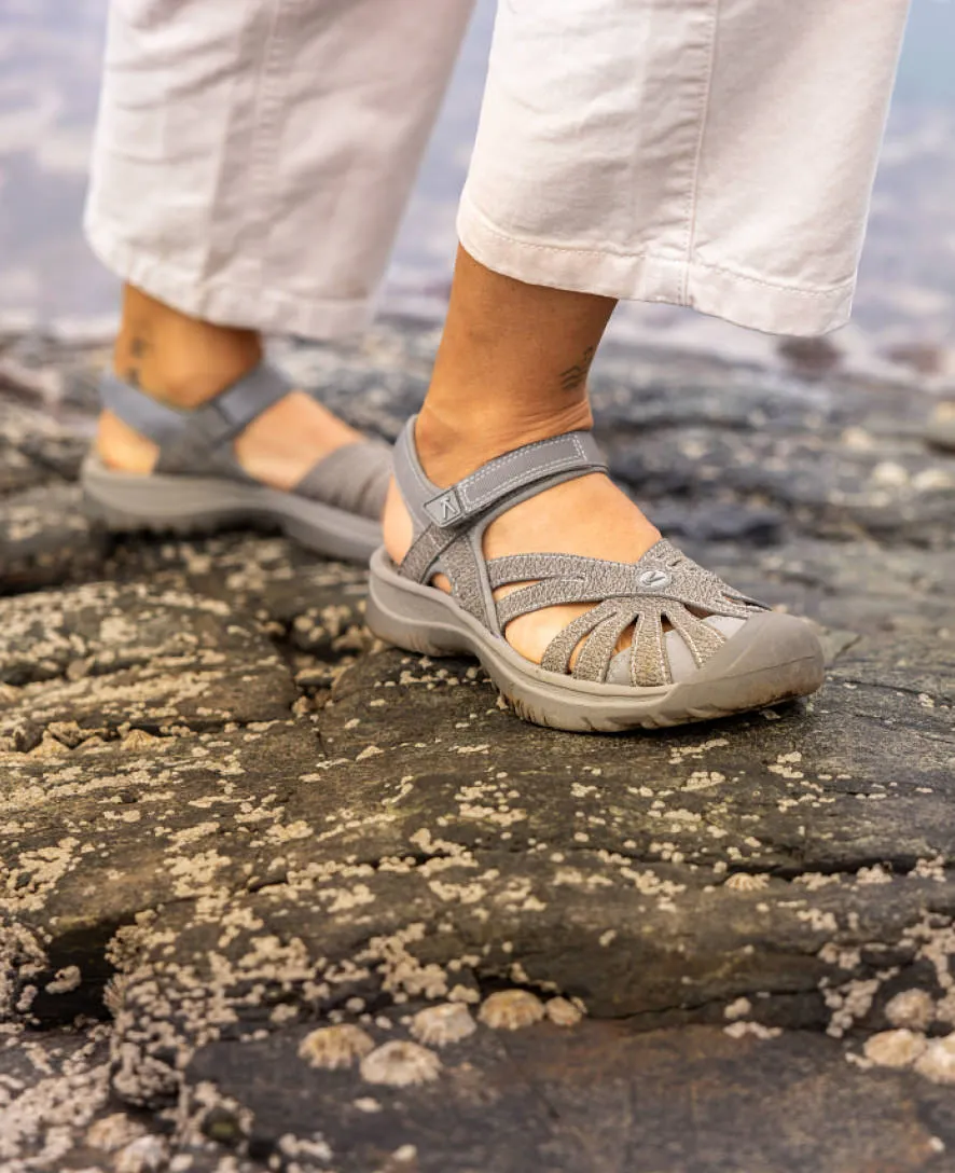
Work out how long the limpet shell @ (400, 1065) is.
3.4 centimetres
